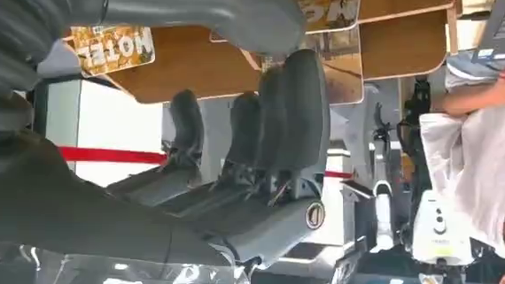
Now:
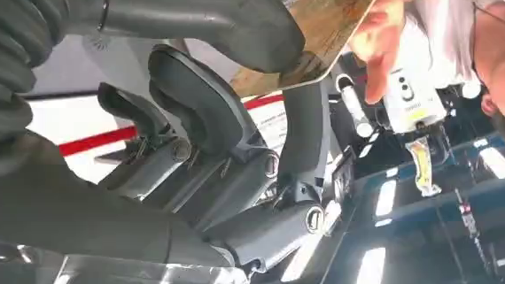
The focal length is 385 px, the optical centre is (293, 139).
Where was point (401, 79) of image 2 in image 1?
[438, 210]
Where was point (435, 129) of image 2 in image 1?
[455, 272]
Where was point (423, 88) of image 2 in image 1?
[457, 229]
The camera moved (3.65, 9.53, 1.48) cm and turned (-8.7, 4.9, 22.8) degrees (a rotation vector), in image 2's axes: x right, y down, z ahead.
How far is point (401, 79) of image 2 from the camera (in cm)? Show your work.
Same point in image 1: (438, 210)
Lens distortion: small
Without the rotation = (438, 210) rotated by (8.7, -4.9, -22.8) degrees = (406, 98)
Shift in y = 98 - 79 = 19 px
Pixels from centre = 98 - 139 = -41 px
Depth = (focal length * move down - pixels from centre * move ahead) / shift = (385 * 9.53 - (-41) * 1.48) / 19 = (3669.05 - (-60.68)) / 19 = 3729.73 / 19 = 196.3 cm
